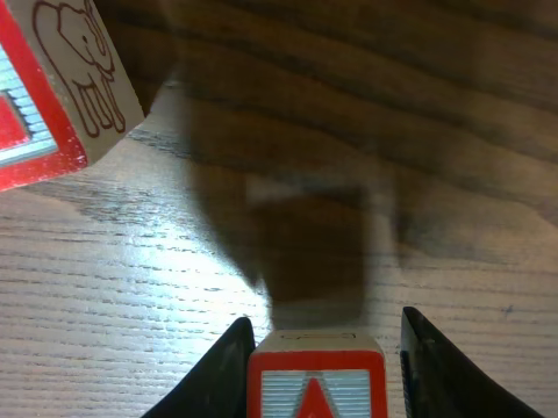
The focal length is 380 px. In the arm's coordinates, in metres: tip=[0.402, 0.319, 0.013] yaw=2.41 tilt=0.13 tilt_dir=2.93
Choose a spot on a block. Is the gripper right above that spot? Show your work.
Block: pixel (316, 369)
Going straight down, the gripper lands at: (316, 345)
Error right in the picture ≈ -0.002 m
Error up in the picture ≈ 0.008 m, ignoring height (the point only appears below the landing spot because of the viewpoint)
Picture right, in the arm's axes = (cos(yaw), sin(yaw)) = (cos(2.41), sin(2.41)) = (-0.744, 0.668)
Picture up, in the arm's axes = (-sin(yaw), cos(yaw)) = (-0.668, -0.744)
Move = error right · picture right + error up · picture up = -0.002 · (-0.744, 0.668) + 0.008 · (-0.668, -0.744) = (-0.004, -0.007) m
New position = tip + move = (0.402, 0.319) + (-0.004, -0.007) = (0.398, 0.312) m
Distance to move = √((-0.004)² + (-0.007)²) = 0.008 m
Lined up (within 0.02 m)? 0.008 < 0.02, so yes
